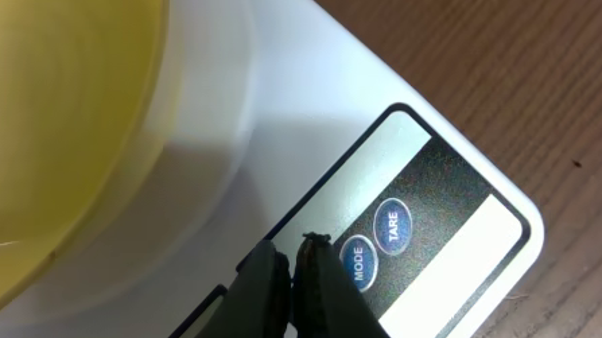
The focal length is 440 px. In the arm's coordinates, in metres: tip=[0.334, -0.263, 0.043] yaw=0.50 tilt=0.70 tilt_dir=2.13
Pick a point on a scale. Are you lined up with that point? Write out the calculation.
Scale: pixel (309, 131)
Going straight down, the gripper lands at: (297, 256)
Offset right in the picture ≈ 0.004 m
Offset up in the picture ≈ 0.036 m
Picture right, in the arm's axes = (cos(yaw), sin(yaw)) = (cos(0.50), sin(0.50)) = (0.878, 0.479)
Picture up, in the arm's axes = (-sin(yaw), cos(yaw)) = (-0.479, 0.878)
Move = offset right * picture right + offset up * picture up = 0.004 * (0.878, 0.479) + 0.036 * (-0.479, 0.878) = (-0.014, 0.034) m
Target = tip + move = (0.334, -0.263) + (-0.014, 0.034) = (0.320, -0.229) m
Distance to move = sqrt((-0.014)^2 + 0.034^2) = 0.037 m
Lined up (within 0.02 m)? 0.037 >= 0.02, so no
